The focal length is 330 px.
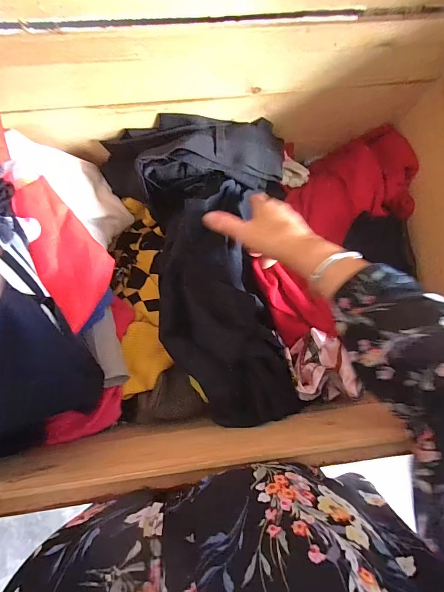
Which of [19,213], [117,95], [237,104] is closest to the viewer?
[19,213]

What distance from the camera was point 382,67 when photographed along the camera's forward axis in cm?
43.4

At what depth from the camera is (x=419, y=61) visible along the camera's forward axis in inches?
16.86

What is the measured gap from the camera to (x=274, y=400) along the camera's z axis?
428 millimetres

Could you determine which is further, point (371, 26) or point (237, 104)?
point (237, 104)

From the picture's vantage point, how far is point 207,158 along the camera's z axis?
0.464 metres

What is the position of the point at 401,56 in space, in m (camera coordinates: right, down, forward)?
(0.225, -0.300, 0.416)

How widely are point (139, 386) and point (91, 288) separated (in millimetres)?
153

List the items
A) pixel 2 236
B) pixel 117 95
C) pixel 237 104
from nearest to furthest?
1. pixel 2 236
2. pixel 117 95
3. pixel 237 104

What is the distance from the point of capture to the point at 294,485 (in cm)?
23.5

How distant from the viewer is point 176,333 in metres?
0.443

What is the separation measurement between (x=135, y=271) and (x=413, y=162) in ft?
1.529

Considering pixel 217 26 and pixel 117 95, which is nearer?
pixel 217 26

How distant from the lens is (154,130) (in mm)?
495

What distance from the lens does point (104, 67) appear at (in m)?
0.383

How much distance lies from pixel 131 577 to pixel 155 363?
294 mm

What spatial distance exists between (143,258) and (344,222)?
0.329 meters

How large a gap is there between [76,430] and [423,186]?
23.78 inches

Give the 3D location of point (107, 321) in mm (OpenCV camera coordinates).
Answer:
(-158, 35, 458)

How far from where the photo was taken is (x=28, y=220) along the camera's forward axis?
367 millimetres

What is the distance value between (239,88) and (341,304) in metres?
0.312

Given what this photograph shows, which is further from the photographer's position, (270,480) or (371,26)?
(371,26)

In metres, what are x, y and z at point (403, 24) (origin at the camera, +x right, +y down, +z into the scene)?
(0.200, -0.300, 0.367)
